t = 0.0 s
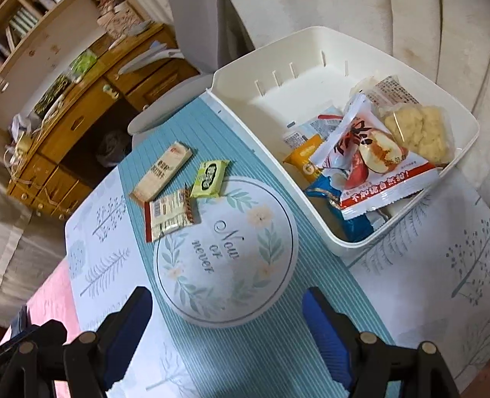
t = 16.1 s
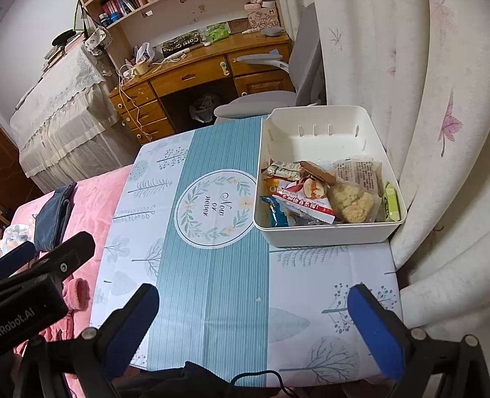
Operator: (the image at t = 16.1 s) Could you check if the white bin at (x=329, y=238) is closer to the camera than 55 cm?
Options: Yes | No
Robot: Yes
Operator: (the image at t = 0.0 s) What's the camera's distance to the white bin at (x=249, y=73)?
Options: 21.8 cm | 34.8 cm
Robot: 34.8 cm
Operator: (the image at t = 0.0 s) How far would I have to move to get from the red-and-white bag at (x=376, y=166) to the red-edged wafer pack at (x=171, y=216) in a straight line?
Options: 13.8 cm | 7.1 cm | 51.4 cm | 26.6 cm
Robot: 26.6 cm
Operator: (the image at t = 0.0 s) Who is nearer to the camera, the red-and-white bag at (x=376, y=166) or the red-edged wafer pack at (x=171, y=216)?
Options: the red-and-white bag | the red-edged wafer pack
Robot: the red-and-white bag
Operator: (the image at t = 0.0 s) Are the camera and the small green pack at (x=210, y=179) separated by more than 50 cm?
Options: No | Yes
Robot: No
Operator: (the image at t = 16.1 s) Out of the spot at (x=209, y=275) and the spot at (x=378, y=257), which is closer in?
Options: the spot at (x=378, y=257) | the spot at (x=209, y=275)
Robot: the spot at (x=378, y=257)
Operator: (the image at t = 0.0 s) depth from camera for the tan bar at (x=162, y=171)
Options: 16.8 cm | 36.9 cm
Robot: 36.9 cm
